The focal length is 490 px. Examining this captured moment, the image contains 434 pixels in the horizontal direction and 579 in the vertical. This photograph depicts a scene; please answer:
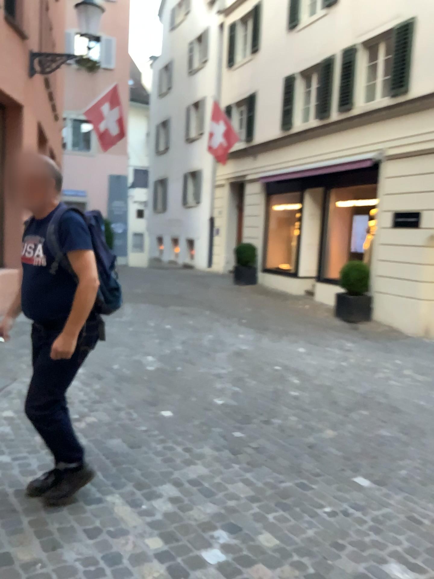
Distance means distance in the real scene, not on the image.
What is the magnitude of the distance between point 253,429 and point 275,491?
3.13 ft

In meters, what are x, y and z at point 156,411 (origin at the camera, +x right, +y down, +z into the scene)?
(-0.47, 1.01, 3.85)

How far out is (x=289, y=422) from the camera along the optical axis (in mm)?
4023

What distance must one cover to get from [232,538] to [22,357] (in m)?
3.23

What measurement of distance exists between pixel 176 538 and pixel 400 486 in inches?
64.8

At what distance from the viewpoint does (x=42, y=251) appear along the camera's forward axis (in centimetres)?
218

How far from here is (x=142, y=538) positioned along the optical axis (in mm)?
2170

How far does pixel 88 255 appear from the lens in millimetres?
2135

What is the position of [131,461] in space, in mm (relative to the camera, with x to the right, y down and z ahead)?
(-506, 1060, 2912)

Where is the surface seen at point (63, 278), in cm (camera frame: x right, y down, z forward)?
(-68, -2, 217)

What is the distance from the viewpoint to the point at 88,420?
11.4 ft

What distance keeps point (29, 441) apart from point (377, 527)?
208 cm

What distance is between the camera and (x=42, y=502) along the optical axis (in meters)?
2.31

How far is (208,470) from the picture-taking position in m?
2.94

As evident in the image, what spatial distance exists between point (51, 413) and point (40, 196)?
3.24 feet

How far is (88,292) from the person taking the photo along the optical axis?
2148 mm

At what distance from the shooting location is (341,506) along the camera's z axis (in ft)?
8.98
